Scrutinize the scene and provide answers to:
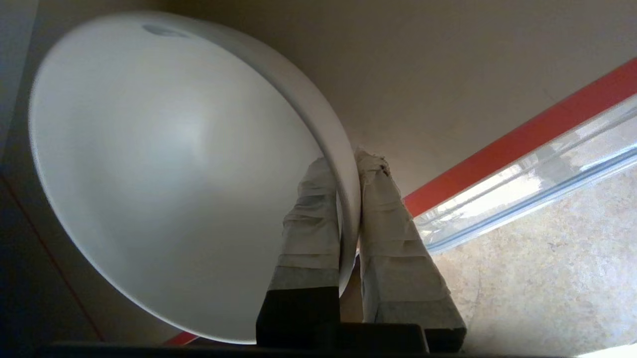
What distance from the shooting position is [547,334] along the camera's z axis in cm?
56.8

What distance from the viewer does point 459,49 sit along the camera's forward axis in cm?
10.5

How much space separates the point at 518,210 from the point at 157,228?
0.940ft

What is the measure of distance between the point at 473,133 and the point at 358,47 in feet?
0.17

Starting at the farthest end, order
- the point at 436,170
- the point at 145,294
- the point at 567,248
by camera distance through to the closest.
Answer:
the point at 567,248 → the point at 145,294 → the point at 436,170

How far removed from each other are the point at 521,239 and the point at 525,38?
555 mm

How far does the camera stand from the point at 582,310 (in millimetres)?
532

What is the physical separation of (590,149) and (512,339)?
1.661 ft

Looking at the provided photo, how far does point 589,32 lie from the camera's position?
0.09 meters

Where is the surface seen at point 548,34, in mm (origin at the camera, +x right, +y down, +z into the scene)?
(69, -44, 96)

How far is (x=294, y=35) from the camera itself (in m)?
0.13

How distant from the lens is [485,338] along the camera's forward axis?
0.63m

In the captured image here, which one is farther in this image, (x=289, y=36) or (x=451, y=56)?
(x=289, y=36)

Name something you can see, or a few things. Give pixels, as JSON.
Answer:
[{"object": "dish", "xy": [164, 164]}]

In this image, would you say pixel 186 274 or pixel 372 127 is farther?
pixel 186 274

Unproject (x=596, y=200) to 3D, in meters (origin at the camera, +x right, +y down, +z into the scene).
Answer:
(0.424, 0.032, 0.487)

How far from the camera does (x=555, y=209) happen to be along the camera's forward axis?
51.5 cm

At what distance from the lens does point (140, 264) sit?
0.16 m
